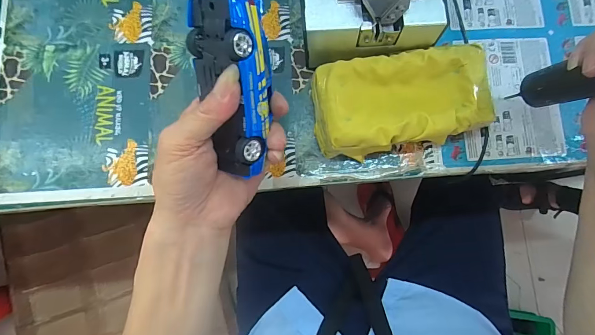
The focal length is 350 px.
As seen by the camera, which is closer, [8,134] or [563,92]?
[563,92]

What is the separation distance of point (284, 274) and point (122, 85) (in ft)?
1.071

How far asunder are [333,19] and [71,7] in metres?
0.278

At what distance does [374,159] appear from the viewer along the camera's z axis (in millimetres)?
348

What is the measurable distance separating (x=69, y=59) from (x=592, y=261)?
52.0 centimetres

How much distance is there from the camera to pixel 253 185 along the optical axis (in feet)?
0.990

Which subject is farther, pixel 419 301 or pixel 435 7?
pixel 419 301

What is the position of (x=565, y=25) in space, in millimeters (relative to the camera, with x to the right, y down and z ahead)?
(303, -161, 353)

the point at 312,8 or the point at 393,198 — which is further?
the point at 393,198

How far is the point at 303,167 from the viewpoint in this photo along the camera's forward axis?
0.351 meters

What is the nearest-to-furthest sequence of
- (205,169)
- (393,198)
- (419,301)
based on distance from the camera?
(205,169)
(419,301)
(393,198)

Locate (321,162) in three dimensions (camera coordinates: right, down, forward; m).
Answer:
(0.026, -0.006, 0.352)

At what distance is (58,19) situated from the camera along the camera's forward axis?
38.2 cm

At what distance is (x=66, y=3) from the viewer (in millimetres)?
384

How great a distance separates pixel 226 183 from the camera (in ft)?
0.946

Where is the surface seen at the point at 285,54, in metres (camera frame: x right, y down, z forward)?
(-0.011, -0.118, 0.367)

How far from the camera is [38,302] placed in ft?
3.208

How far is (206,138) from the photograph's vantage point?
0.255 meters

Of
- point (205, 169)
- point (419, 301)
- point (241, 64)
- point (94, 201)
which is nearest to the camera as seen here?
point (241, 64)

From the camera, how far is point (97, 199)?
358 millimetres

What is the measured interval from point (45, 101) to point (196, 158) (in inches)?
8.62

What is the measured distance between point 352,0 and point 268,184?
0.185 meters

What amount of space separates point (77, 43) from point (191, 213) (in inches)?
9.36
